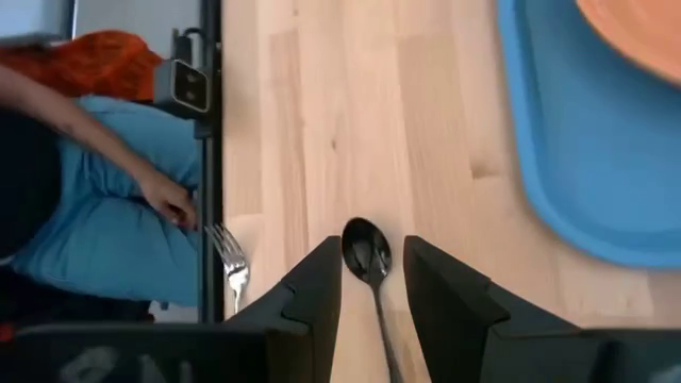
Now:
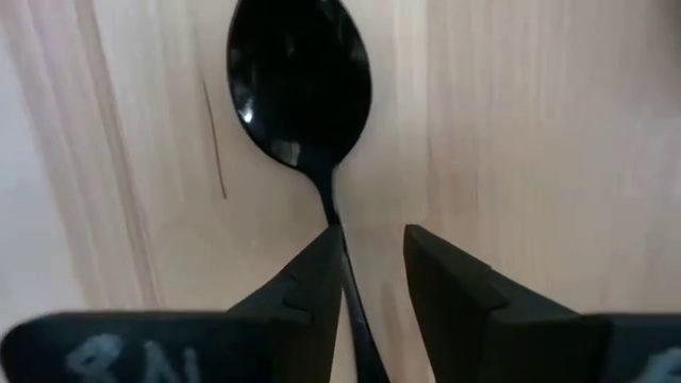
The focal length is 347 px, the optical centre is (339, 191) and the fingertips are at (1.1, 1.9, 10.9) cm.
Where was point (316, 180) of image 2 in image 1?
[373, 285]
